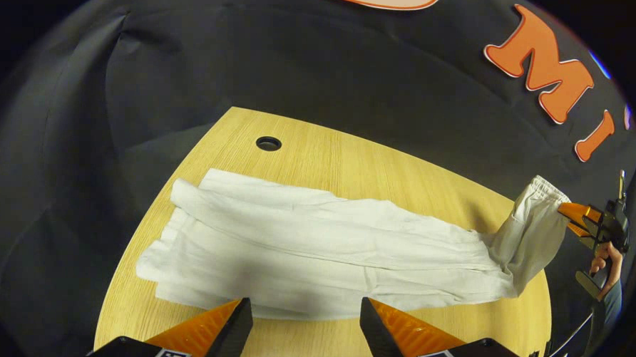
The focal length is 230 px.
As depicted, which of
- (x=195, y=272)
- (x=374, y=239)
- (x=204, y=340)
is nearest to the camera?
(x=204, y=340)

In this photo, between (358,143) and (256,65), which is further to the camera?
(358,143)

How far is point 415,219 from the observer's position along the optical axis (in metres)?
0.39

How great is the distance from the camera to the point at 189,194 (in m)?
0.28

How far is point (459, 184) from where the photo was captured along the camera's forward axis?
0.58 m

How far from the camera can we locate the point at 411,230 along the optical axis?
37.2 centimetres

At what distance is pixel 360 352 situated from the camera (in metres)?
0.20

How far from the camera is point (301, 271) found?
263 mm

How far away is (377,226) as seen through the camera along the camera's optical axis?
358 mm

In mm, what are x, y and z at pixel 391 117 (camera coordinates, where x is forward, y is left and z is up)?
(489, -166, 161)

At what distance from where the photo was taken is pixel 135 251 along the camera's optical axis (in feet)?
0.71

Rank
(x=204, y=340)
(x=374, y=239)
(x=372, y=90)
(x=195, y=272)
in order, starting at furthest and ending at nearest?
(x=372, y=90), (x=374, y=239), (x=195, y=272), (x=204, y=340)

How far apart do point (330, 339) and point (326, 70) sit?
1.674ft

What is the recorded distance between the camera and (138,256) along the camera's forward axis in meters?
0.21

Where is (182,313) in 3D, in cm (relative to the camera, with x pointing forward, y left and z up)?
(18.1, 15.5, -16.9)

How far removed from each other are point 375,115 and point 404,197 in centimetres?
21.7

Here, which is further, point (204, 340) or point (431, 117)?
point (431, 117)

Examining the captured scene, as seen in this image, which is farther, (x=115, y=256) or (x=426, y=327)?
(x=115, y=256)

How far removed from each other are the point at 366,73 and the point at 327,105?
12.7cm

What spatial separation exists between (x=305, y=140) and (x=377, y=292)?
1.277 ft

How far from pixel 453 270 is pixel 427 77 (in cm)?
42.0

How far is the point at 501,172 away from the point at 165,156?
94.6cm

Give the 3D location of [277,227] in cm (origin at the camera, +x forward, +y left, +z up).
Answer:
(30.7, 5.7, -7.7)
